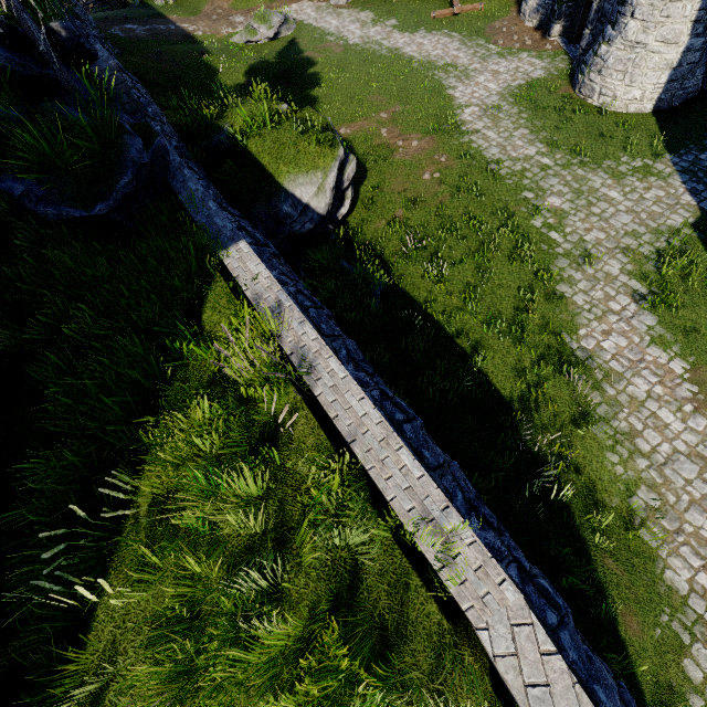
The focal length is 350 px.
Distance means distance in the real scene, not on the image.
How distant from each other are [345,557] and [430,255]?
1014 cm

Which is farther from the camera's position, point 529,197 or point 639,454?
point 529,197

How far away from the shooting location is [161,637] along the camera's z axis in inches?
131

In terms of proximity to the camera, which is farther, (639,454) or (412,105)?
(412,105)

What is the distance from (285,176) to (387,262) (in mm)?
4180

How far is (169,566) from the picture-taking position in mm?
3354

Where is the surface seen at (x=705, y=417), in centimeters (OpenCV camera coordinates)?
(798, 144, 802)

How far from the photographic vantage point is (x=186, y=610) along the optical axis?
342cm

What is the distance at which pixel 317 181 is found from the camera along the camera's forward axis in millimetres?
9898

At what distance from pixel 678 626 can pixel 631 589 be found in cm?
87

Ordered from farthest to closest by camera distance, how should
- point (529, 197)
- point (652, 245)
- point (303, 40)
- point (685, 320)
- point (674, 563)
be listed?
point (303, 40), point (529, 197), point (652, 245), point (685, 320), point (674, 563)

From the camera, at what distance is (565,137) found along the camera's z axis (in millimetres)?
13703

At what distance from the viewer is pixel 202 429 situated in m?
4.34

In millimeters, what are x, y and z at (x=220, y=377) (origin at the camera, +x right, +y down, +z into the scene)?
(-1811, 323, 4809)

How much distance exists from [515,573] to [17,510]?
5679 millimetres

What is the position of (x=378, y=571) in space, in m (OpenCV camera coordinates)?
(0.24, 2.13, 3.45)

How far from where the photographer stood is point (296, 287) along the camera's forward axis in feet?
23.4

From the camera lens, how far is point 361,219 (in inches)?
521

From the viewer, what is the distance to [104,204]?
5699mm

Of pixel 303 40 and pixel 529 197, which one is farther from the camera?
pixel 303 40

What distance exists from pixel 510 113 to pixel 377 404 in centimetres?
1599

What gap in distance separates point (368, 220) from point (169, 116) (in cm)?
756

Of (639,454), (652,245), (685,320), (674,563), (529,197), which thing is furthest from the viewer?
(529,197)
